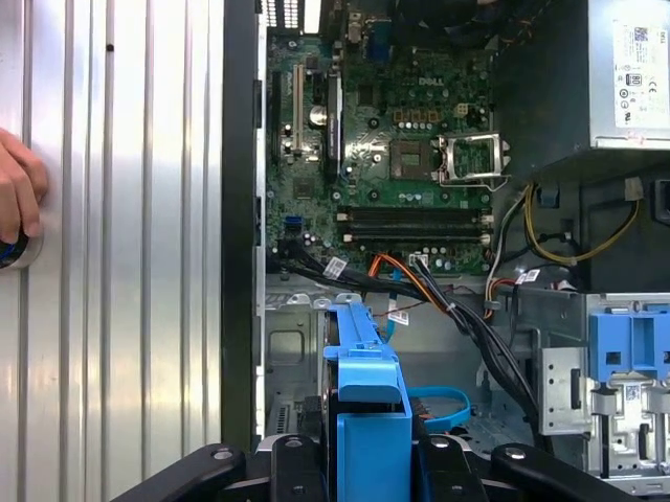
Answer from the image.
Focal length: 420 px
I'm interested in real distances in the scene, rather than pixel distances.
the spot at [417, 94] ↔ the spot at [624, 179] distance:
21.2 cm
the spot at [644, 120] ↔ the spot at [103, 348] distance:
51.1 cm
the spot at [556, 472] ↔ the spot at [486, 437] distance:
31.0 cm
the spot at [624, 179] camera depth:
37.7 cm
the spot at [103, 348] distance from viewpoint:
41.5 cm
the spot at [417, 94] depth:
43.1 cm
